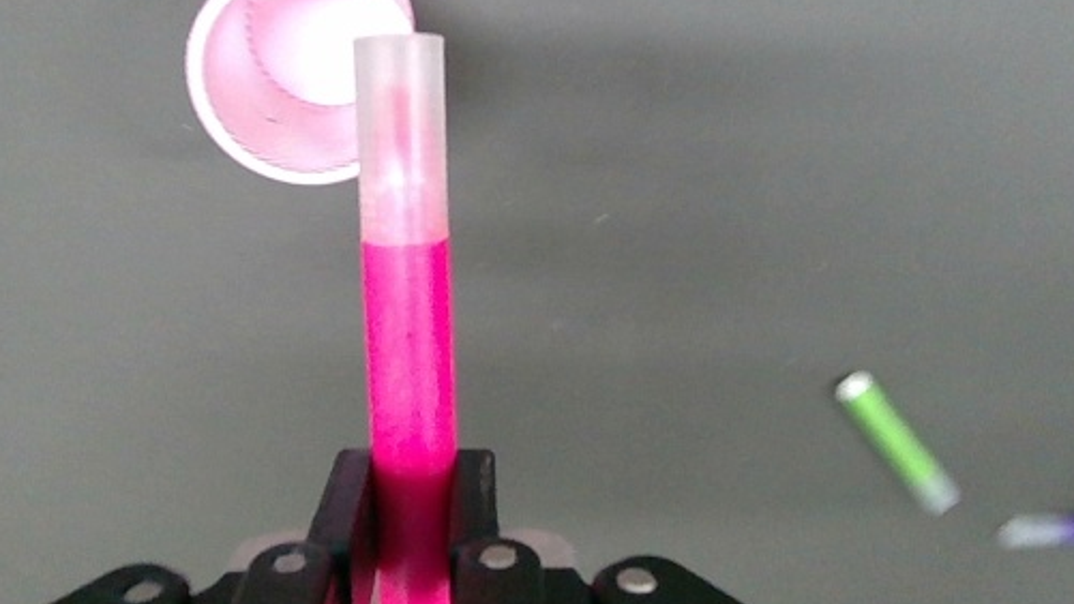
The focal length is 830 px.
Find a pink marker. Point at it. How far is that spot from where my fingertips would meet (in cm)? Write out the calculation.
Where the fingertips would meet: at (417, 535), depth ≈ 16.4 cm
Pink marker: at (404, 180), depth ≈ 14.0 cm
Ahead = object depth - fingertip depth = 14.0 - 16.4 = -2.4 cm
Right of the fingertips ≈ -0.1 cm
Down from the fingertips ≈ -6.9 cm
Straight-line distance = √(ahead² + right² + down²) = √((-2.4)² + (-0.1)² + (-6.9)²) = 7.3 cm
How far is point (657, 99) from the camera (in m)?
0.437
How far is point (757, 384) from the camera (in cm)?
51.5
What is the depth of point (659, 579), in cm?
11.0
